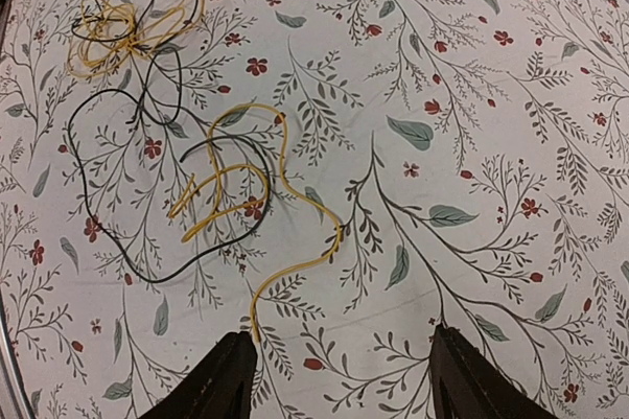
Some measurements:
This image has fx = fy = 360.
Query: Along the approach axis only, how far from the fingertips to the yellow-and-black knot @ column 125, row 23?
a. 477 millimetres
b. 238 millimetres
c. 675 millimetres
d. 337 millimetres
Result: b
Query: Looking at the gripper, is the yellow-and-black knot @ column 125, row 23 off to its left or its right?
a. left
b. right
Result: a
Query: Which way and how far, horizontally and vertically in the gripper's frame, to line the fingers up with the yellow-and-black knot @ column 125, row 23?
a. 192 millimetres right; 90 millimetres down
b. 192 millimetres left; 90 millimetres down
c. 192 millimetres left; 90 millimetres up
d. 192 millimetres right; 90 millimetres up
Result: c
